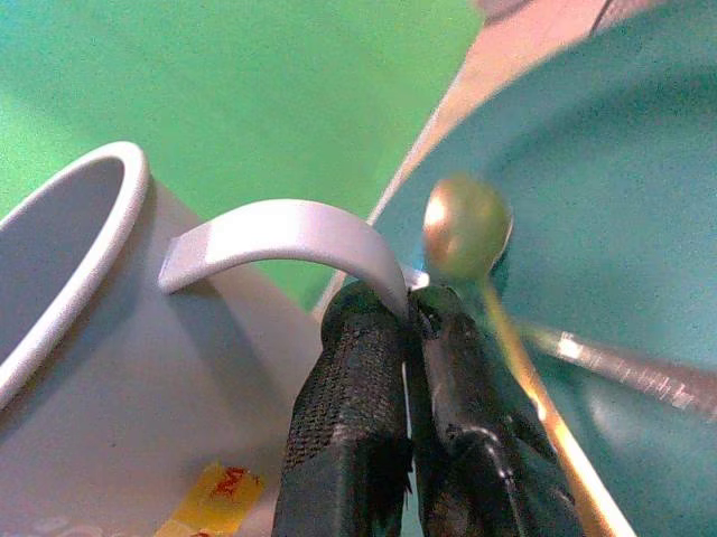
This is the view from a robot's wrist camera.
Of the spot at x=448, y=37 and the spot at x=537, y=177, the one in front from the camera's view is the spot at x=537, y=177.
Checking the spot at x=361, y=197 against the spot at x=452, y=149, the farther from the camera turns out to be the spot at x=361, y=197.
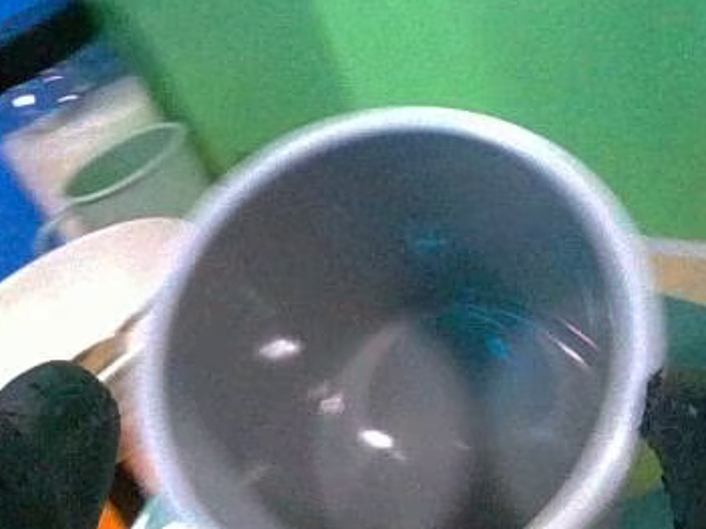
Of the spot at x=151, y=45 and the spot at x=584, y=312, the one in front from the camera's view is the spot at x=584, y=312.
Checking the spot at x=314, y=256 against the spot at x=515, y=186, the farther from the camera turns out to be the spot at x=314, y=256.
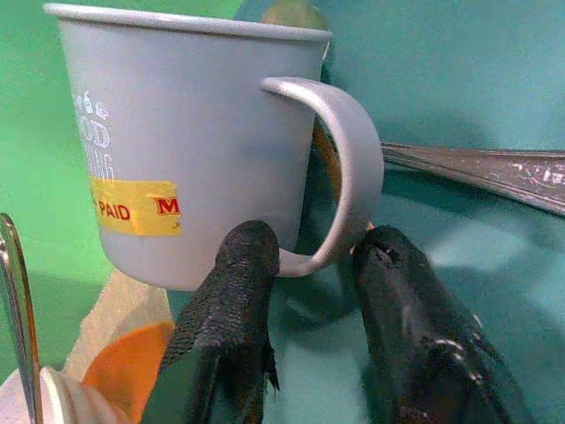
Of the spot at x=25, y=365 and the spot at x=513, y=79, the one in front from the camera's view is the spot at x=513, y=79.
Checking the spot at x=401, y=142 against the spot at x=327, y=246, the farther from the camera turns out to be the spot at x=401, y=142.
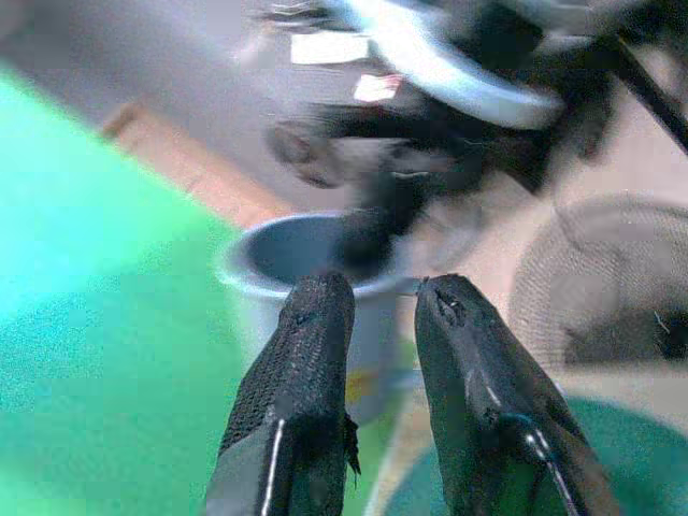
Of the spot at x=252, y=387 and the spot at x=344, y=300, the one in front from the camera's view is the spot at x=252, y=387.
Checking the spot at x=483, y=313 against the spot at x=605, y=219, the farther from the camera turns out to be the spot at x=605, y=219.
